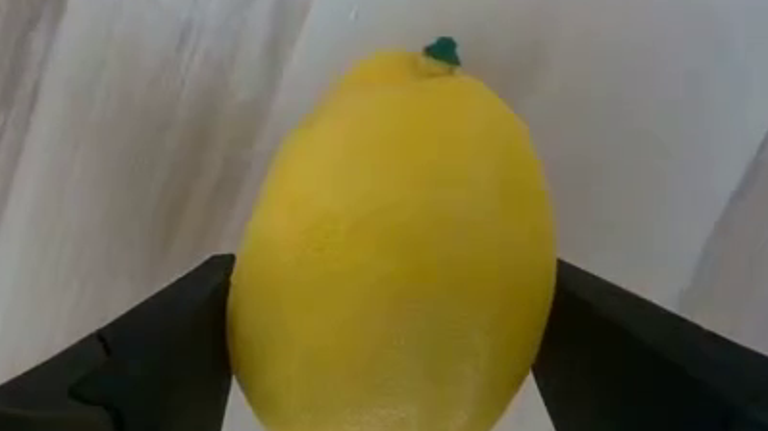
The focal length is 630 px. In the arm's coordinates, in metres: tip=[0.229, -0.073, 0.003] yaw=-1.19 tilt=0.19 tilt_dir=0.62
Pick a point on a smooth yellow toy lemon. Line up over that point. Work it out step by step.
Smooth yellow toy lemon: pixel (393, 293)
Going straight down, the gripper lands at: (377, 282)
Error right in the image ≈ 0.000 m
Error up in the image ≈ 0.009 m
Image right, in the arm's axes = (cos(yaw), sin(yaw)) = (cos(-1.19), sin(-1.19)) = (0.372, -0.928)
Image up, in the arm's axes = (-sin(yaw), cos(yaw)) = (0.928, 0.372)
Move = error right × image right + error up × image up = 0.000 × (0.372, -0.928) + 0.009 × (0.928, 0.372) = (0.008, 0.003) m
Target = tip + move = (0.229, -0.073) + (0.008, 0.003) = (0.237, -0.070) m
Distance to move = √(0.008² + 0.003²) = 0.009 m
Lined up before the move (within 0.02 m)? 0.009 < 0.02, so yes
